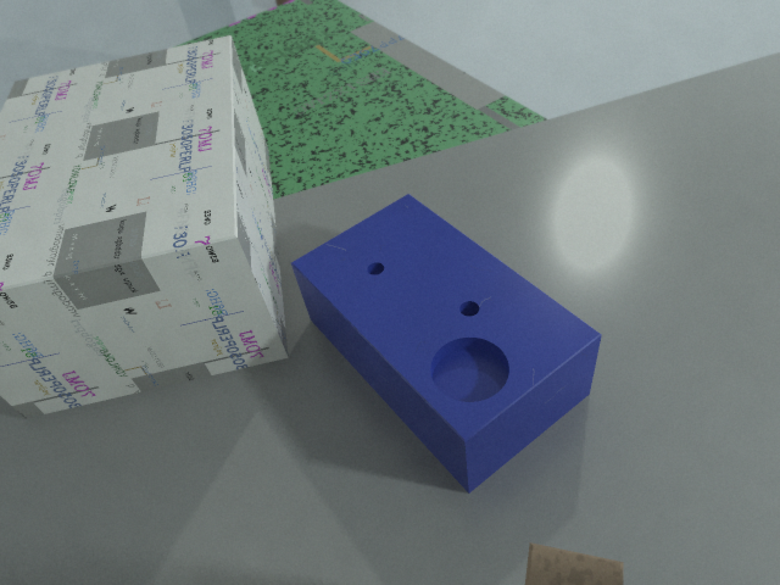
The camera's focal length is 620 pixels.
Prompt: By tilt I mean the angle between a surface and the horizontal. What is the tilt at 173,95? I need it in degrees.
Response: About 0 degrees

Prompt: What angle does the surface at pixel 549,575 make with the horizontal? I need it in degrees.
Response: About 0 degrees

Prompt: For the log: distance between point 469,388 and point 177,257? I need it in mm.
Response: About 114mm

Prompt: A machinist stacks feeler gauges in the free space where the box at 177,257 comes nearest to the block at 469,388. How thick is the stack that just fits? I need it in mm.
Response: About 12mm

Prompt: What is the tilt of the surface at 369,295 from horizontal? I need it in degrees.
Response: About 0 degrees

